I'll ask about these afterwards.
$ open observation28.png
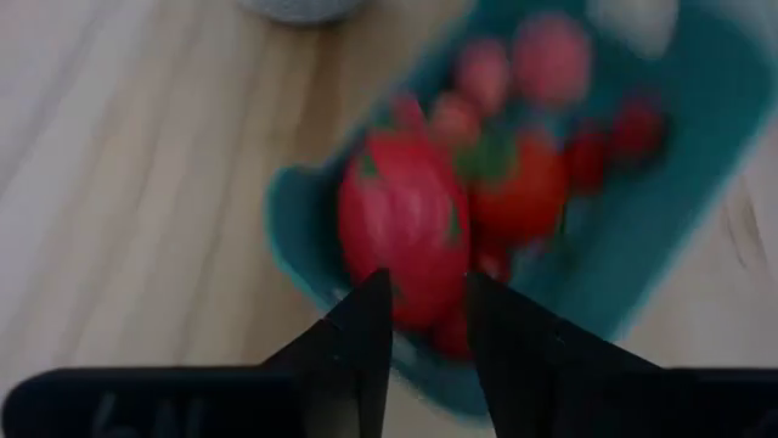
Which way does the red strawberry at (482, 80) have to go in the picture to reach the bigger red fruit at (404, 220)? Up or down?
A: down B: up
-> A
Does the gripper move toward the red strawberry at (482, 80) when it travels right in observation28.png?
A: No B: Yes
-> B
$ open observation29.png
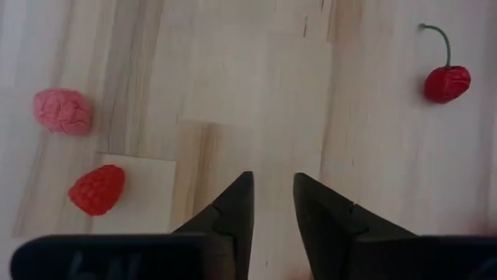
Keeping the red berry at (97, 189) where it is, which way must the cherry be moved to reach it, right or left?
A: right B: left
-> B
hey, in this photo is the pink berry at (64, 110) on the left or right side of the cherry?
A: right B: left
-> B
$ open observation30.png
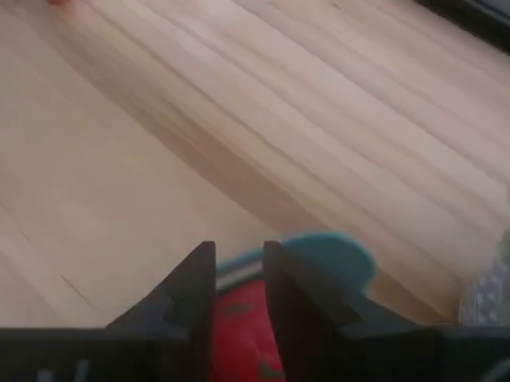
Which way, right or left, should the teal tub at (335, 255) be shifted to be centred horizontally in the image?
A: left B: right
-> A
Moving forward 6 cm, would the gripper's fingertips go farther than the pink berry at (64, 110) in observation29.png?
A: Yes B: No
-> A
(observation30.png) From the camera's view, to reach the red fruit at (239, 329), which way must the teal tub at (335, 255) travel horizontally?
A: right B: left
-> B
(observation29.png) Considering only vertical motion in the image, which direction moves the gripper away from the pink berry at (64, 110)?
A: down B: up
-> A
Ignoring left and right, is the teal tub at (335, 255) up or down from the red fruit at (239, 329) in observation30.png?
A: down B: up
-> B
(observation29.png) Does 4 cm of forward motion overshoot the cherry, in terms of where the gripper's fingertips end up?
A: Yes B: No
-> B
